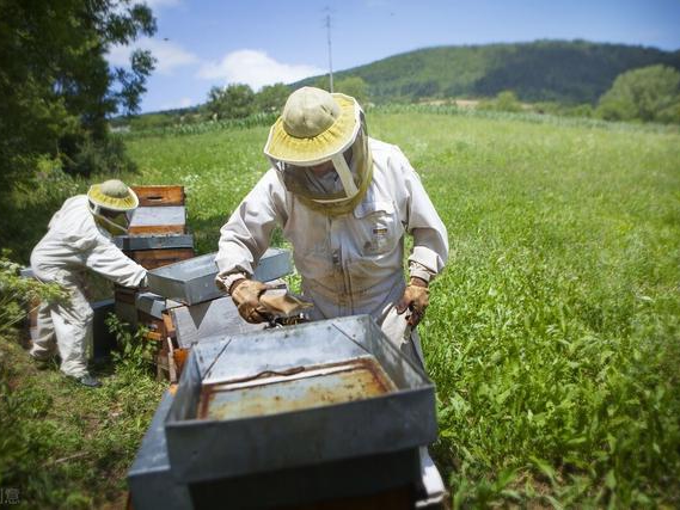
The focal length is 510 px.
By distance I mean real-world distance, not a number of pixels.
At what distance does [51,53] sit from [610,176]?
476 inches

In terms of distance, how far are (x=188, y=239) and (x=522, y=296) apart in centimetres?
335

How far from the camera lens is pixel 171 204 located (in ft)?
20.5

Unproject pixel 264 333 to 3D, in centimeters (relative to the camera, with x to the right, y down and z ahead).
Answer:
(-33, 34, 225)

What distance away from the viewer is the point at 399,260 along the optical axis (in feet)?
9.70

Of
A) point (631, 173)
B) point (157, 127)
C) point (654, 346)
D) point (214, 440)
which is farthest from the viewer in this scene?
point (157, 127)

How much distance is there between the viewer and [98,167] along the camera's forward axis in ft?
59.7

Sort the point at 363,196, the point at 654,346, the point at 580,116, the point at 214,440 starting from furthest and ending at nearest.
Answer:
the point at 580,116 → the point at 654,346 → the point at 363,196 → the point at 214,440

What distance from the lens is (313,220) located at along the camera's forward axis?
2770mm

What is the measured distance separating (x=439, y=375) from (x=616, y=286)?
7.23 ft

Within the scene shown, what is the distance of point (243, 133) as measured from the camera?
82.4 feet

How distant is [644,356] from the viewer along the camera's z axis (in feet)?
10.8

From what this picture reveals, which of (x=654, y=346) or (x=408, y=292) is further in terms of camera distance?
(x=654, y=346)

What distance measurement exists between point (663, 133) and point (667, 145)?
32.0ft

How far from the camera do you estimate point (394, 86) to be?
46.6 meters

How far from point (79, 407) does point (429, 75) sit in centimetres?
7359

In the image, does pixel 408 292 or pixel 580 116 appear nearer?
pixel 408 292

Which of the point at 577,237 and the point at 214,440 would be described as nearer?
the point at 214,440

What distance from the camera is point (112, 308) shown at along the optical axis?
542 cm

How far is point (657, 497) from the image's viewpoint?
2.60m

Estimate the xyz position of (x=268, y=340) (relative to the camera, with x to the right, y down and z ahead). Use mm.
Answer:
(-315, 377, 2254)

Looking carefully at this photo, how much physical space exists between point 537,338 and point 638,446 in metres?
1.31

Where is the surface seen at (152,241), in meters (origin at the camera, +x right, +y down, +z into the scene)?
(-1.91, -0.13, 5.21)
